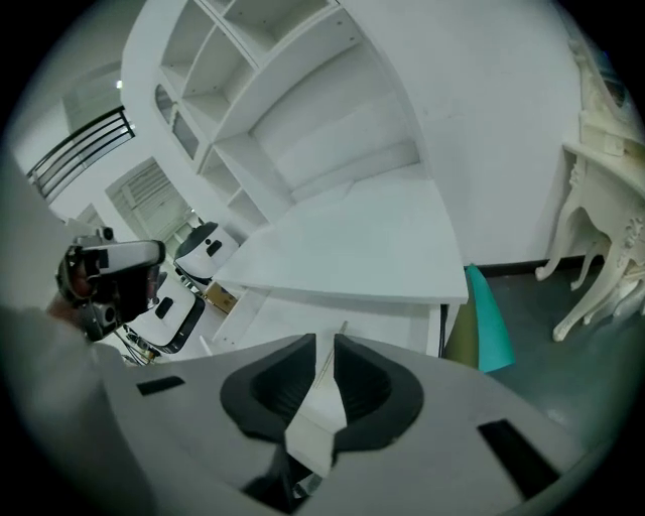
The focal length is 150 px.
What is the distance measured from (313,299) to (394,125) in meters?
0.685

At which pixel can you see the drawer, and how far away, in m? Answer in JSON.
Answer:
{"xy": [333, 308], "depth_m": 0.378}

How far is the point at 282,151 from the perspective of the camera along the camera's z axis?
68.1 centimetres

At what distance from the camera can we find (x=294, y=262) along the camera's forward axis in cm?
37.1

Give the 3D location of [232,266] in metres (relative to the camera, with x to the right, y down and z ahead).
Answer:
(-0.434, 0.035, 0.658)

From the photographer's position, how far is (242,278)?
0.474 m

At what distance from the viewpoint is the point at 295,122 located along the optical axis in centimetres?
54.8

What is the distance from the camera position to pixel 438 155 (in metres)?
0.303

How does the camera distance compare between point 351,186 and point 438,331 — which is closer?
point 438,331

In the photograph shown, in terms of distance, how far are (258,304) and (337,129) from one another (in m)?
0.772

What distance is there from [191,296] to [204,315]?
0.187 m

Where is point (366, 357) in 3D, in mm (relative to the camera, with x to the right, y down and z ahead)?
(22, 51, 70)

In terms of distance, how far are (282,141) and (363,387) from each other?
0.903 metres

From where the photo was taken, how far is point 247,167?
64.4 cm

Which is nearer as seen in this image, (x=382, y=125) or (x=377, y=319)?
(x=377, y=319)

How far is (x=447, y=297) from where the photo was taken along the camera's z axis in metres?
0.144

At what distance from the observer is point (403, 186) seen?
0.389 meters

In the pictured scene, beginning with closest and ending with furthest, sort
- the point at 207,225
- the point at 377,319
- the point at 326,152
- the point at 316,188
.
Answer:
the point at 377,319 < the point at 326,152 < the point at 316,188 < the point at 207,225
